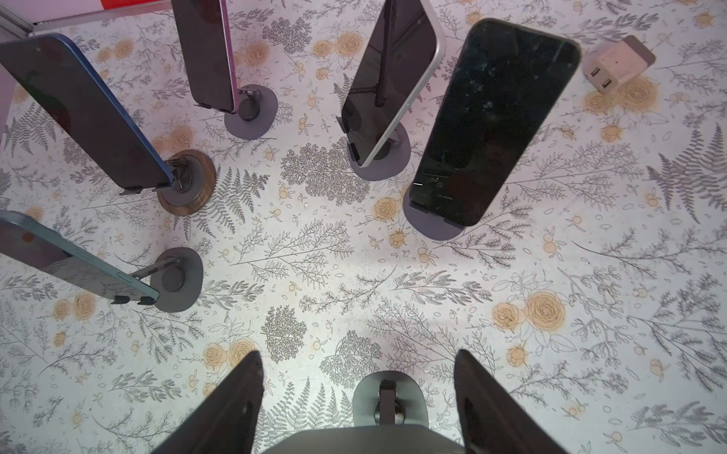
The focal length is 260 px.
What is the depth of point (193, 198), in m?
0.361
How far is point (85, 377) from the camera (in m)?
0.352
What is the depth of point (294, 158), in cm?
35.7
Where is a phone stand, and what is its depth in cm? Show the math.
Pixel: (248, 123)
Edge pixels: (238, 137), (267, 88)
Size in the image = √((267 - 238)² + (137 - 88)²) = 57 px
True size ≈ 8.3 cm
Distance from the camera = focal length × true size / size in the image = 260 × 8.3 / 57 = 37.9 cm
